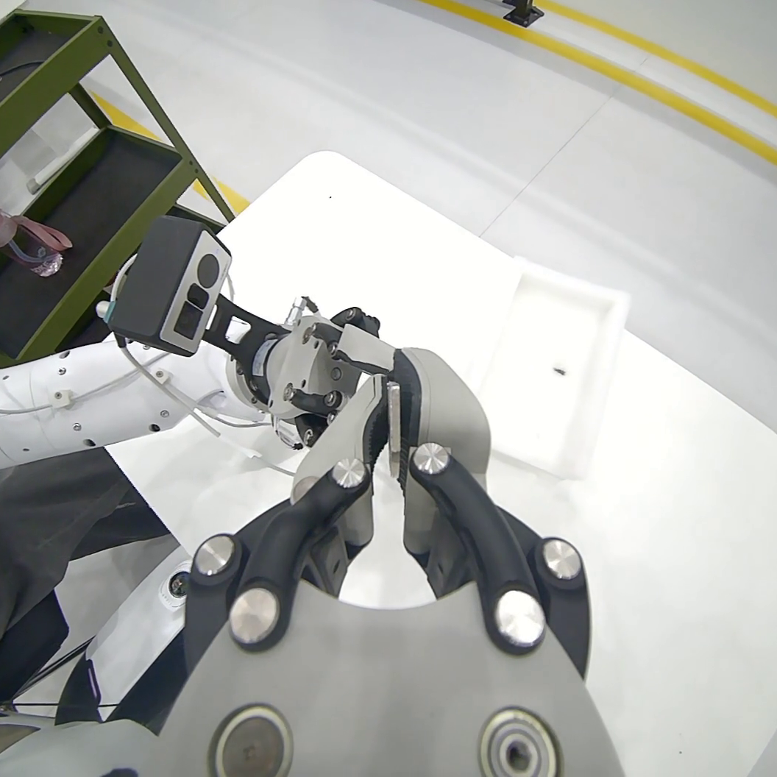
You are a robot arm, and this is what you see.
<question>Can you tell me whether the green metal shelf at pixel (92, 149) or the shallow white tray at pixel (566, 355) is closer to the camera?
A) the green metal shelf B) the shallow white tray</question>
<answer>B</answer>
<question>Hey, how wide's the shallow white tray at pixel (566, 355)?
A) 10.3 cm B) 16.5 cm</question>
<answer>B</answer>
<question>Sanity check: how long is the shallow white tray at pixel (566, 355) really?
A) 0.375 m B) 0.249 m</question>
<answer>B</answer>
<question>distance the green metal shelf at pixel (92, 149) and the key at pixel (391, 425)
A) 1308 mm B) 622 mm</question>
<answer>A</answer>
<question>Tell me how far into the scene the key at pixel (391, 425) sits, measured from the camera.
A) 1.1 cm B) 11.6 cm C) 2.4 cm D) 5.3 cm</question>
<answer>B</answer>
